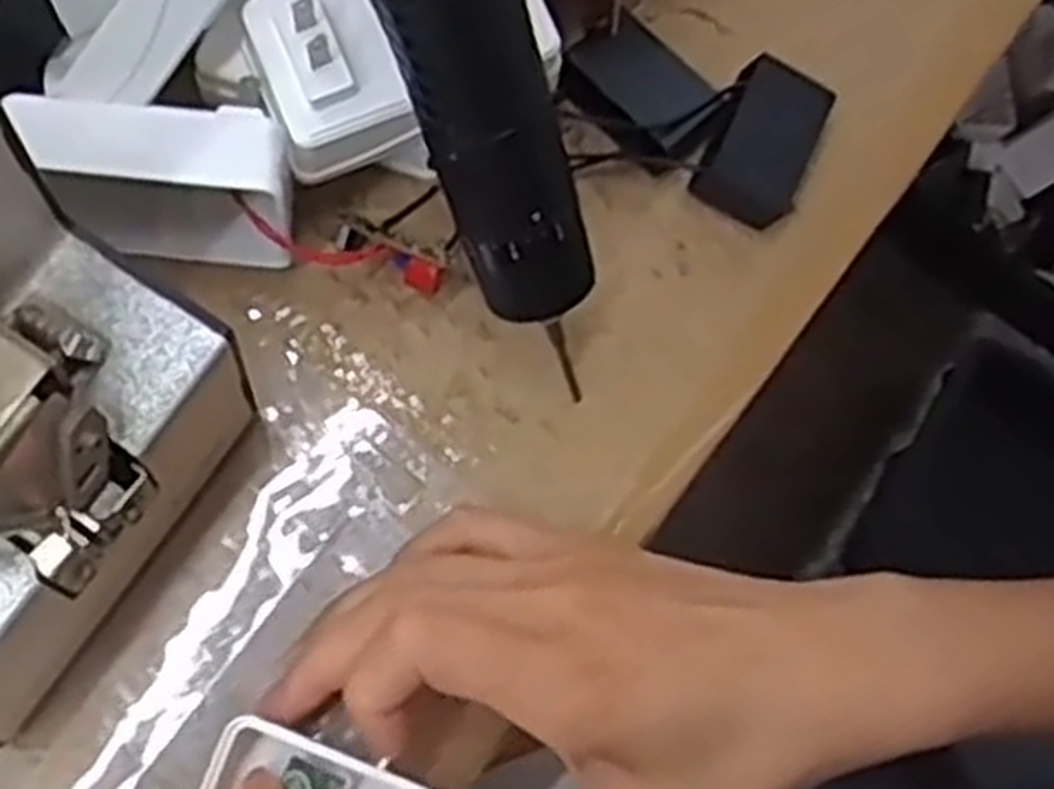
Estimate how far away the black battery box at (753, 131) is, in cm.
41.0
